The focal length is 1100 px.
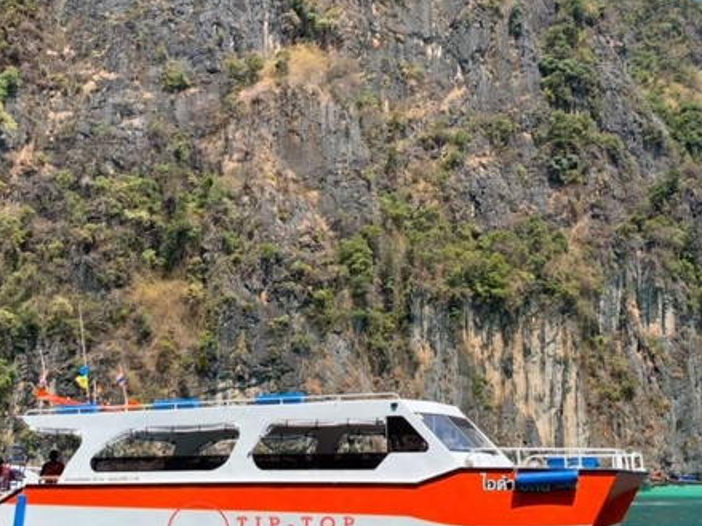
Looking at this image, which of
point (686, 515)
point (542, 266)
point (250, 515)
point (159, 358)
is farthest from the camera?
point (542, 266)

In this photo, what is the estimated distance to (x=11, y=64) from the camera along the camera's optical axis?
7868cm

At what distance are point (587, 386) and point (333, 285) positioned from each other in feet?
70.8

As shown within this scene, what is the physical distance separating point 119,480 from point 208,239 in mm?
46523

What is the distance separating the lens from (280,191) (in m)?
73.5

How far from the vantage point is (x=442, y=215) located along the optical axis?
262 ft

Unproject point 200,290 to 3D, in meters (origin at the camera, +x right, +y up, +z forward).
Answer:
(-9.38, -1.69, 68.20)

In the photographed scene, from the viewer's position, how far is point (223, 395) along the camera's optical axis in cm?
6458

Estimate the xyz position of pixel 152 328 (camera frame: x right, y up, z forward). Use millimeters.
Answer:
(-12214, -4035, 67303)

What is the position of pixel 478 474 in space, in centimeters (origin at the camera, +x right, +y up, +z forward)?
(249, -411, 2152)

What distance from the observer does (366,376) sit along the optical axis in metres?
69.2

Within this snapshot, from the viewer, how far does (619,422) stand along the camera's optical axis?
260 feet

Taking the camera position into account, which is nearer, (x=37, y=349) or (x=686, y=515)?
(x=686, y=515)

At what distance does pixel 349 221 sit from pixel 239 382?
14526 mm

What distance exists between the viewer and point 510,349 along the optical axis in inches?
2979

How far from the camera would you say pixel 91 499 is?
24322mm

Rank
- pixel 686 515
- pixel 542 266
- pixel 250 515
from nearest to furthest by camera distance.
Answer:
1. pixel 250 515
2. pixel 686 515
3. pixel 542 266

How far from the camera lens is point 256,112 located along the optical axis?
250 feet

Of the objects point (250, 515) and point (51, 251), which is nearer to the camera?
point (250, 515)

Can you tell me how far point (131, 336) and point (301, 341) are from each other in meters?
10.5

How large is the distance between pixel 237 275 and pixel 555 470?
158 feet

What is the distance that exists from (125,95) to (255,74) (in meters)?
9.42

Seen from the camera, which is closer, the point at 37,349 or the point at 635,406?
the point at 37,349
